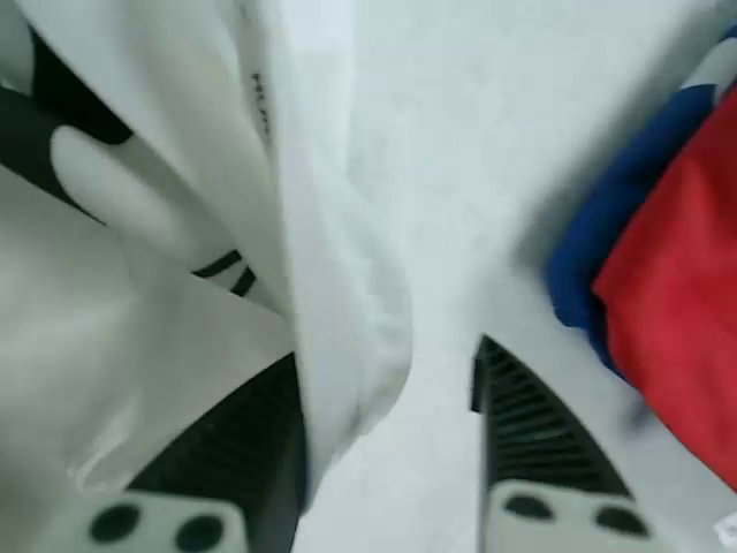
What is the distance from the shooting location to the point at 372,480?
180 mm

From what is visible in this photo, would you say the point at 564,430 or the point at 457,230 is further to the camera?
the point at 457,230

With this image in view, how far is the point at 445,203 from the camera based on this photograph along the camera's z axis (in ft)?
0.581

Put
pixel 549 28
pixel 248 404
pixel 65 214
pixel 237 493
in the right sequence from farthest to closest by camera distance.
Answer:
pixel 549 28, pixel 65 214, pixel 248 404, pixel 237 493

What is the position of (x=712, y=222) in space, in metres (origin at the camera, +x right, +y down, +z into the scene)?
(0.101, -0.016, 0.158)

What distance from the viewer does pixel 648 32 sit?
0.616 ft

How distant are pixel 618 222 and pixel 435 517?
0.396ft

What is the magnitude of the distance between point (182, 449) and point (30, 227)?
0.100 metres

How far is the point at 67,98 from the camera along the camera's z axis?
0.447 feet

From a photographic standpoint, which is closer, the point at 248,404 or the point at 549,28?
the point at 248,404

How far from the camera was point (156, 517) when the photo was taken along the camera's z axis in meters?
0.073

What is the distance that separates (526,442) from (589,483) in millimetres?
13

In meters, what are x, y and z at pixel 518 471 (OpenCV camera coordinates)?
(0.023, 0.032, 0.086)

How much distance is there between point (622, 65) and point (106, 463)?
0.712 feet

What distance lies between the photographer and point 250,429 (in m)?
0.098

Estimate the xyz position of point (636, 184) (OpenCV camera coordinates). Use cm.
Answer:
(8.6, -3.1, 17.6)

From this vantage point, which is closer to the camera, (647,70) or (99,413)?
(99,413)

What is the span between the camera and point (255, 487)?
0.276 ft

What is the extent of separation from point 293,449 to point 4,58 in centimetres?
13.0

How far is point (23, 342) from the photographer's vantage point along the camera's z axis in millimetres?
152

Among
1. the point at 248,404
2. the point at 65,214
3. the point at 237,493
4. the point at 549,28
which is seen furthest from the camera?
the point at 549,28

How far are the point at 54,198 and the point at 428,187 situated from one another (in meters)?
0.113

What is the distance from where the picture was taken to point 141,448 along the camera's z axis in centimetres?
15.8
